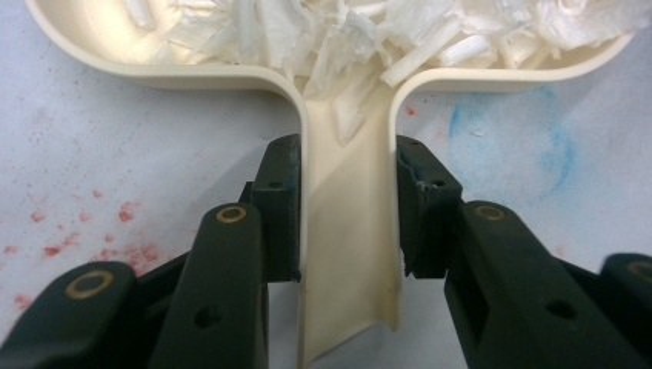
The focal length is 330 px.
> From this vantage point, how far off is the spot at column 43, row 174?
0.104 m
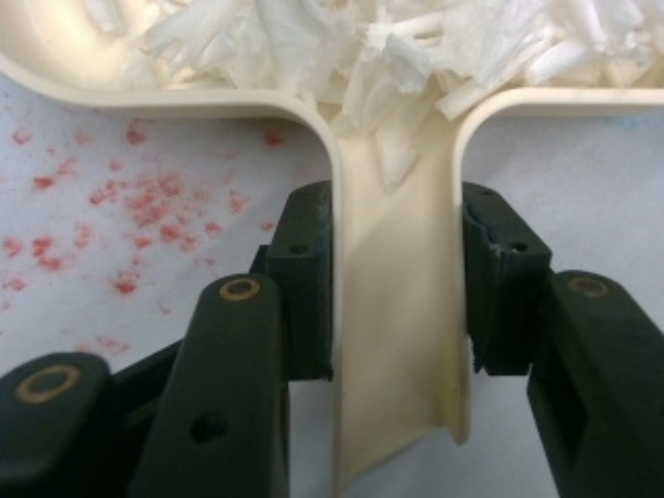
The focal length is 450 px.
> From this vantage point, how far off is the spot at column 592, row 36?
0.086 m
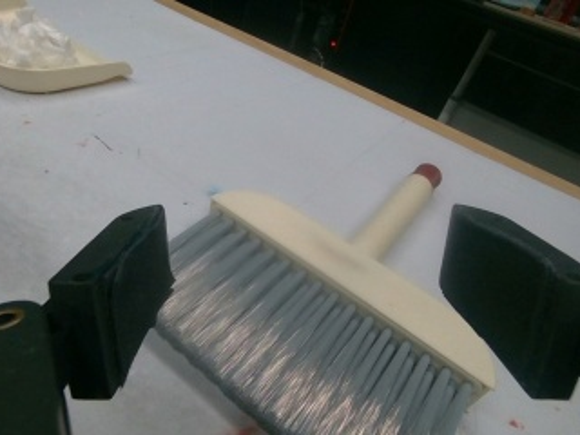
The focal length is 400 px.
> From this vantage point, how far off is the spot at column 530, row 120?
1.517 m
